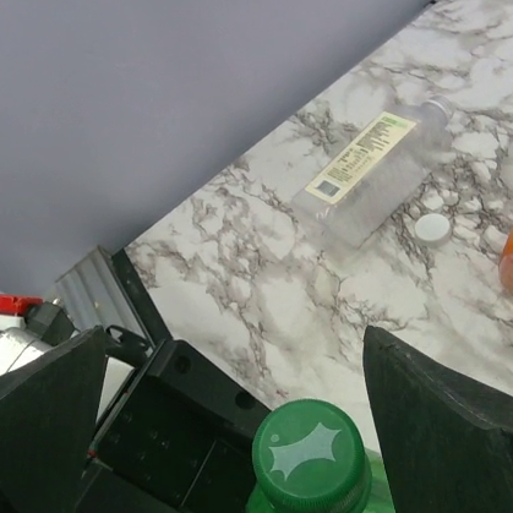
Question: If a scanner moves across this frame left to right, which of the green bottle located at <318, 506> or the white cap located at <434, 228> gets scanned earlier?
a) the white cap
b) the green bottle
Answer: b) the green bottle

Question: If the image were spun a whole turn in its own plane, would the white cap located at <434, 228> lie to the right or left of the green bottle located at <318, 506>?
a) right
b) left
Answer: a) right

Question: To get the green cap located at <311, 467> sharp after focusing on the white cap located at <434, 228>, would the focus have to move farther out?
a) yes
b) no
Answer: b) no

